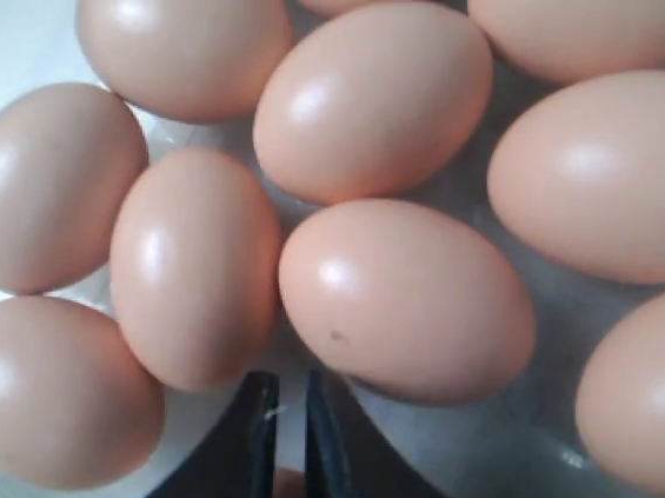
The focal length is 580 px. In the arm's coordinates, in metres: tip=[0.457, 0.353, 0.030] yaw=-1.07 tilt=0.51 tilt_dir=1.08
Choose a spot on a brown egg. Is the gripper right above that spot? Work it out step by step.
Brown egg: at (378, 97)
Where the gripper would land: (334, 384)
Error right in the image ≈ 0.017 m
Error up in the image ≈ 0.065 m
Image right, in the arm's axes = (cos(yaw), sin(yaw)) = (cos(-1.07), sin(-1.07)) = (0.480, -0.877)
Image up, in the arm's axes = (-sin(yaw), cos(yaw)) = (0.877, 0.480)
Move = error right × image right + error up × image up = 0.017 × (0.480, -0.877) + 0.065 × (0.877, 0.480) = (0.065, 0.016) m
Target = tip + move = (0.457, 0.353) + (0.065, 0.016) = (0.522, 0.369) m
Length of the move = √(0.065² + 0.016²) = 0.067 m
Lined up (within 0.02 m)? 0.067 ≥ 0.02, so no
